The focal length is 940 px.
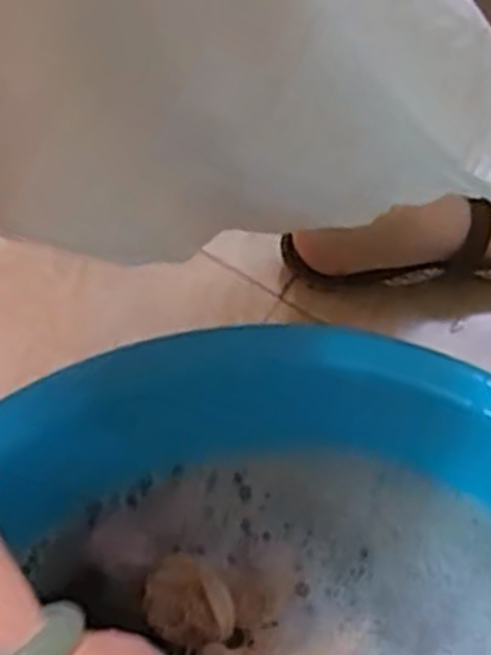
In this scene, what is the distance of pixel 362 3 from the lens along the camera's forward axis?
0.307 meters

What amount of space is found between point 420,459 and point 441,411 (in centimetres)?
5.4

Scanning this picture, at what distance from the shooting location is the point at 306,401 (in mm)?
529

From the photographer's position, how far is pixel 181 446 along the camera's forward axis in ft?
1.852

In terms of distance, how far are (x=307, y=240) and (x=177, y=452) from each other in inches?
6.88

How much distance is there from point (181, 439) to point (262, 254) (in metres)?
0.193

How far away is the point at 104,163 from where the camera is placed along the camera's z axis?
1.116ft

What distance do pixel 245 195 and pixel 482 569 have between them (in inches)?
10.18

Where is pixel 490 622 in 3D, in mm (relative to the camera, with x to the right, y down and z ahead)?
(137, 165, 524)

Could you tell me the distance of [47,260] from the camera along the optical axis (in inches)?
29.56

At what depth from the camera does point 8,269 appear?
29.93 inches

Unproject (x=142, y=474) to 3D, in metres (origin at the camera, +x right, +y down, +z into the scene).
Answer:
(-0.060, 0.087, 0.577)

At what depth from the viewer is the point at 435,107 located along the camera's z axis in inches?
13.51

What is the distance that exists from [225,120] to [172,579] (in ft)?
0.968

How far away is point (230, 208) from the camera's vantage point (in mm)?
479

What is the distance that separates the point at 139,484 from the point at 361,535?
13.6 centimetres

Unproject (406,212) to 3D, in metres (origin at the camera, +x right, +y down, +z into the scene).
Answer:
(0.106, -0.076, 0.606)

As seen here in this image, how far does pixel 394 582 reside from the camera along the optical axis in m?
0.540
